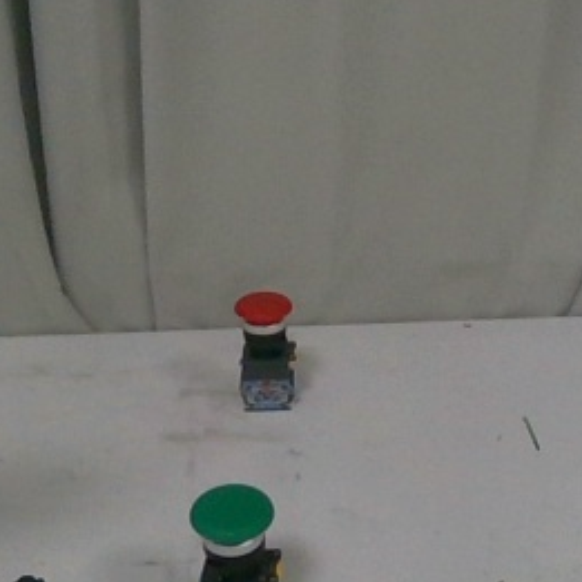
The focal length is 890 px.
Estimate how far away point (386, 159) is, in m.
0.621
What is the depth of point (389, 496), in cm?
52.8
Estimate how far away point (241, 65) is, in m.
0.579
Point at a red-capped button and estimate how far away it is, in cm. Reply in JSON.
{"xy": [257, 308], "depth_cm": 57.9}
